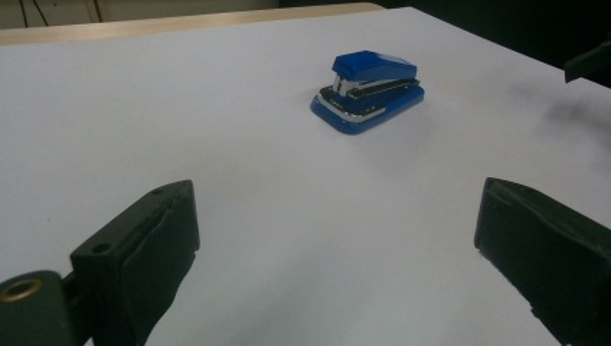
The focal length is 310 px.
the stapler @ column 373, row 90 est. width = 6.8 centimetres
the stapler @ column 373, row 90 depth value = 28.9 centimetres
